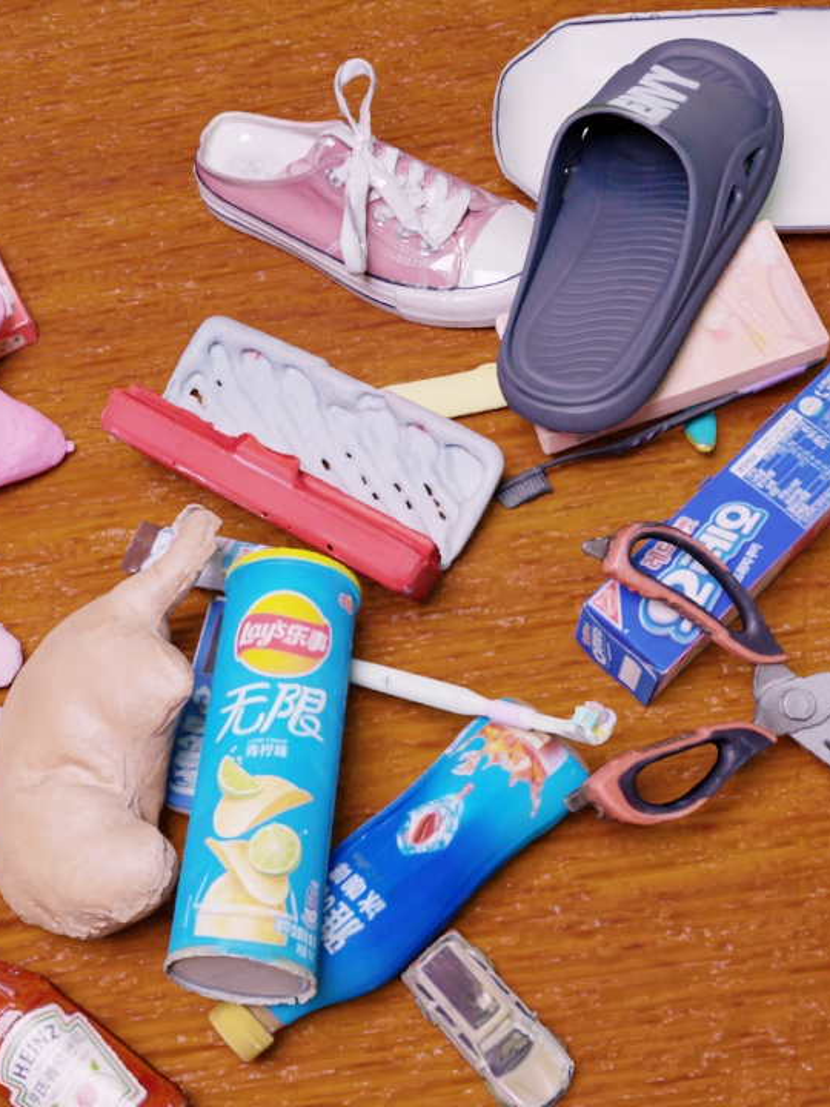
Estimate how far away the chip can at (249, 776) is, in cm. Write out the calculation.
Edge pixels: (289, 546), (237, 1003)
True size parallel to the image plane ≈ 22.1 cm
Size in the image = sqrt((289 - 237)^2 + (1003 - 546)^2) = 460 px
Focal length ≈ 1410 px
Distance = focal length * true size / size in the image = 1410 * 22.1 / 460 = 67.7 cm
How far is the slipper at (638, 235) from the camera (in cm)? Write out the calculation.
Edge pixels: (728, 47), (517, 414)
True size parallel to the image plane ≈ 22.7 cm
Size in the image = sqrt((728 - 517)^2 + (414 - 47)^2) = 423 px
Distance = focal length * true size / size in the image = 1410 * 22.7 / 423 = 75.7 cm
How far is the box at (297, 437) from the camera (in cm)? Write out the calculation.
Edge pixels: (114, 391), (445, 569)
True size parallel to the image plane ≈ 20.4 cm
Size in the image = sqrt((445 - 114)^2 + (569 - 391)^2) = 376 px
Distance = focal length * true size / size in the image = 1410 * 20.4 / 376 = 76.5 cm
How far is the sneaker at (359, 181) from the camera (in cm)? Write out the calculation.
Edge pixels: (204, 127), (515, 295)
True size parallel to the image plane ≈ 20.8 cm
Size in the image = sqrt((515 - 204)^2 + (295 - 127)^2) = 353 px
Distance = focal length * true size / size in the image = 1410 * 20.8 / 353 = 83.1 cm
